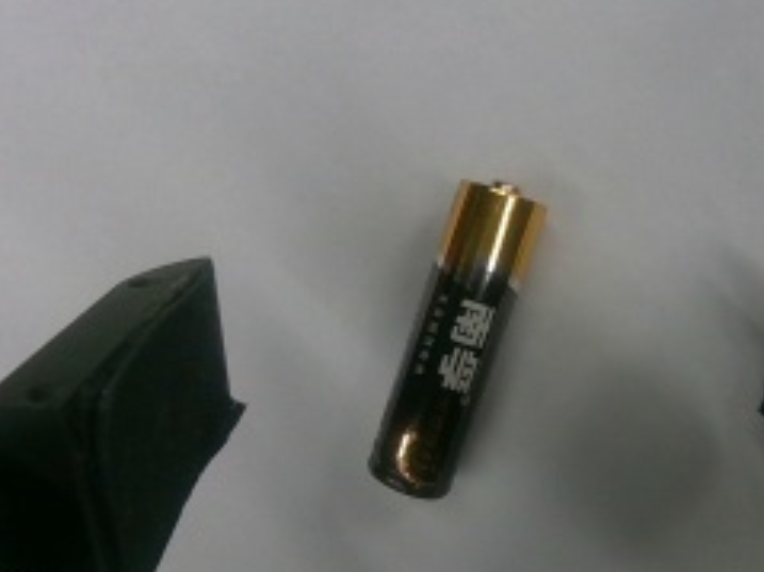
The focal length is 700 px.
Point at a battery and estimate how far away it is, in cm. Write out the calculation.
Pixel: (497, 222)
Edges: (401, 489), (507, 187)
Size in the image = sqrt((507 - 401)**2 + (489 - 187)**2) = 320 px
Actual size ~ 4.9 cm
Depth = focal length * actual size / size in the image = 700 * 4.9 / 320 = 10.7 cm
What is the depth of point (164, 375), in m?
0.080
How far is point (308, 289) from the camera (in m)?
0.124
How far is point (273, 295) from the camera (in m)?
0.125
